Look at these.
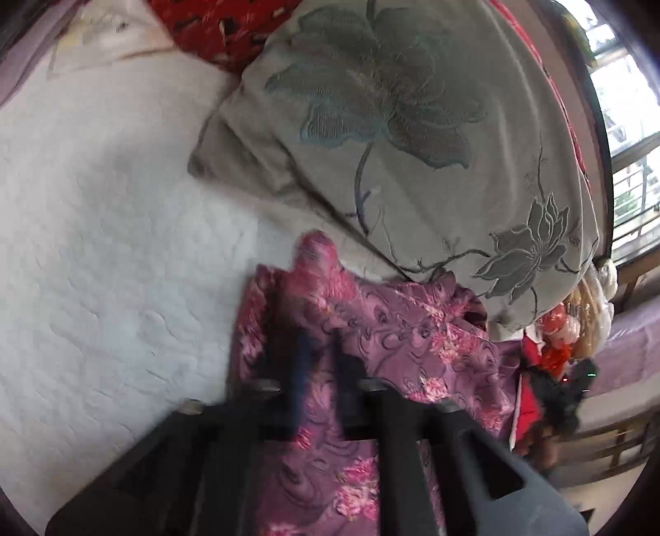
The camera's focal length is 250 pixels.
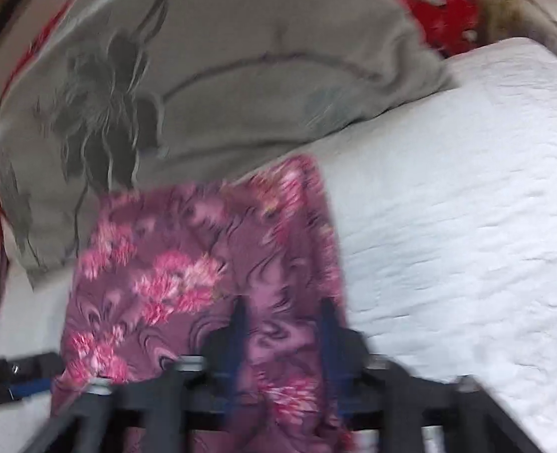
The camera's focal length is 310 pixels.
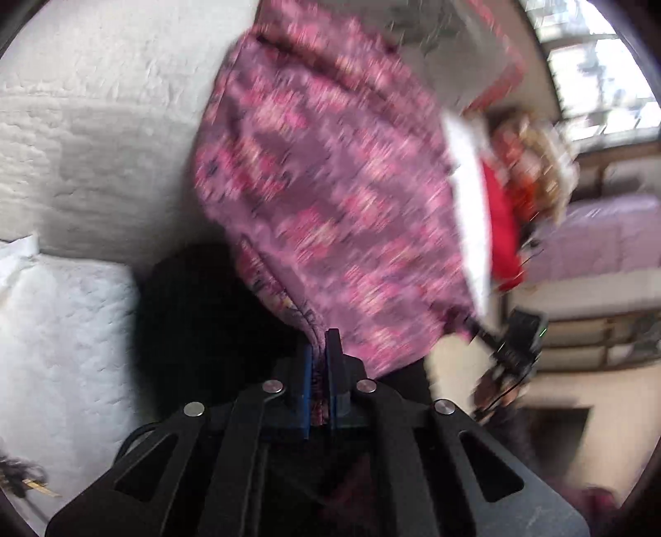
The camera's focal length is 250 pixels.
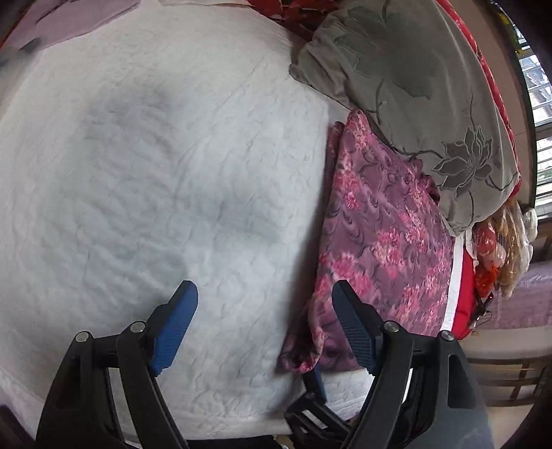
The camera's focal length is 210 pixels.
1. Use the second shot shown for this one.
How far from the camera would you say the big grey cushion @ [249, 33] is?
The depth is 19.3 cm.
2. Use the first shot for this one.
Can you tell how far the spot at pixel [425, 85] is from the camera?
I'd estimate 12.9 cm.
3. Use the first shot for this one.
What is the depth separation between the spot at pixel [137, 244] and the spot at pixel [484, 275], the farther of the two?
Around 14.3 cm, I think.
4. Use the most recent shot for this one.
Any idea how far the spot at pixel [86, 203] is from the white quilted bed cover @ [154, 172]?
Roughly 5.3 cm in a straight line.
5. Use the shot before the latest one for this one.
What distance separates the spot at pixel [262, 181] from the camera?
The camera is 20.3 cm from the spot at pixel [262, 181].
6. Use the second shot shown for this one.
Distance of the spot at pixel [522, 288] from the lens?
Depth: 11.7 cm.
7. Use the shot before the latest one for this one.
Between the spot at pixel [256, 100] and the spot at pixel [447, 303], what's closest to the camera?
The spot at pixel [256, 100] is in front.
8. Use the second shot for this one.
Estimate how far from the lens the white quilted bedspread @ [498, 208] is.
Its depth is about 14.6 cm.
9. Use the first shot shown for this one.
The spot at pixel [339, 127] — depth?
I'd say 14.4 cm.
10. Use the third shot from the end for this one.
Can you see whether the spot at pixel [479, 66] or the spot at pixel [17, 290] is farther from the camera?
Farther: the spot at pixel [17, 290]
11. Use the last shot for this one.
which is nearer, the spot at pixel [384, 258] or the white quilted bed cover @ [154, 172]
The white quilted bed cover @ [154, 172] is nearer.
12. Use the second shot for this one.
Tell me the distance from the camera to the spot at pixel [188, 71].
Roughly 21.6 cm from the viewpoint.
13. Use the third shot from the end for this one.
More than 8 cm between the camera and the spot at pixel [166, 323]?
yep
